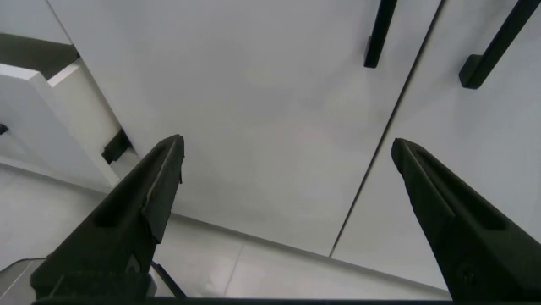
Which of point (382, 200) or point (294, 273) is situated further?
point (294, 273)

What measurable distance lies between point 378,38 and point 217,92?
19.8 centimetres

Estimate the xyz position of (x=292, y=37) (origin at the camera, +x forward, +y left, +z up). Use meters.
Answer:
(0.263, -0.022, 0.108)

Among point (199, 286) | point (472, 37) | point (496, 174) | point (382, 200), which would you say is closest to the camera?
point (472, 37)

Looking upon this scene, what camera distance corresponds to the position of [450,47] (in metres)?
0.22

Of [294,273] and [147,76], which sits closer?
[147,76]

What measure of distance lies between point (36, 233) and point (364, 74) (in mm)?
894

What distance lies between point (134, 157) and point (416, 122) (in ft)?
1.59

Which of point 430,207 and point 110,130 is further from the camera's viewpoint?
point 110,130

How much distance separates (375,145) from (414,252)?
260mm

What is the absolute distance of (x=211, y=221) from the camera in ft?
2.19

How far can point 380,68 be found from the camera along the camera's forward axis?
0.843 ft

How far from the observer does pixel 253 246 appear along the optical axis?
711 mm

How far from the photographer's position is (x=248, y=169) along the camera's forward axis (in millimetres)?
457

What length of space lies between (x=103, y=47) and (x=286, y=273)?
0.59 metres

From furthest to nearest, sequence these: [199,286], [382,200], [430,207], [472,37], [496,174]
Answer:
[199,286], [382,200], [496,174], [472,37], [430,207]

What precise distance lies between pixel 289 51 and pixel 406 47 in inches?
4.14

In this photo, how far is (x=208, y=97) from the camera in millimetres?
355

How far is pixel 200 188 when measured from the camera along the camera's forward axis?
1.848 ft

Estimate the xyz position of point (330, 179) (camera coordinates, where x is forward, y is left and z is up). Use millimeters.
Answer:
(408, -90, -40)

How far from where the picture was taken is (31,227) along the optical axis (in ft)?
2.42

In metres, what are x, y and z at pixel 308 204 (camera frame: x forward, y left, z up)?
(0.473, -0.067, -0.090)

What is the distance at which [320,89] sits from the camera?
299mm
